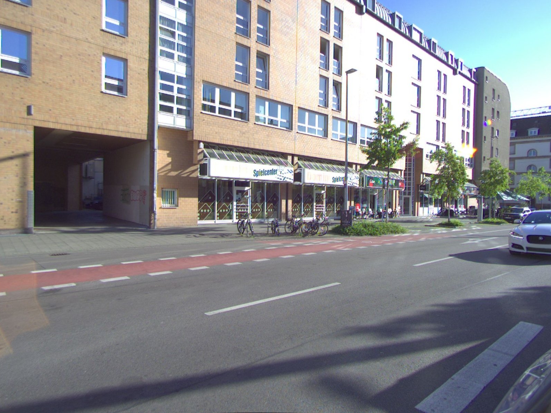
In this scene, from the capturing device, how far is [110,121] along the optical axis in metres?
15.7

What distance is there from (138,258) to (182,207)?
9.92 metres

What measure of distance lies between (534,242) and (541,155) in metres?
78.0

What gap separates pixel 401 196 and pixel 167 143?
2704 centimetres

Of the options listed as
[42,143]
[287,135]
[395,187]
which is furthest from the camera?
[395,187]

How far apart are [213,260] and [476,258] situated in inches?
291

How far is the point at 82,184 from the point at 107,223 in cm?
2130

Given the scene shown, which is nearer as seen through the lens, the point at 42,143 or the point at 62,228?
the point at 62,228

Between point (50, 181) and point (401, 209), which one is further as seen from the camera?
point (401, 209)

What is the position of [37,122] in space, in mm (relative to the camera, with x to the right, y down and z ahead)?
(-9883, -3360, 13722)

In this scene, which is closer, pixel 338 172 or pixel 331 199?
pixel 338 172

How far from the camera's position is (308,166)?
2434 centimetres

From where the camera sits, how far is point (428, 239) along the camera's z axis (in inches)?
632

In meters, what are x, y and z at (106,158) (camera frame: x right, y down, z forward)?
(-11.36, -3.13, 22.50)

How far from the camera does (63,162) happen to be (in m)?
28.3

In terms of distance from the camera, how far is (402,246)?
12.7 metres

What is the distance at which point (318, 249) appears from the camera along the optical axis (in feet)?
37.8

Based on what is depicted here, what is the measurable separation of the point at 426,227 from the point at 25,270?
2262 centimetres

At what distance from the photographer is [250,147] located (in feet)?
73.5

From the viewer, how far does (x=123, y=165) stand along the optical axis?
20.0m

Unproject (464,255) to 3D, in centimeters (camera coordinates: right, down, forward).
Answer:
(571, 142, 1064)

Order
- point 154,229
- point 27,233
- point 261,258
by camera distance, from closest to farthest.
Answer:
1. point 261,258
2. point 27,233
3. point 154,229

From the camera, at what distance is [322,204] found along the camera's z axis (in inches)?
1085
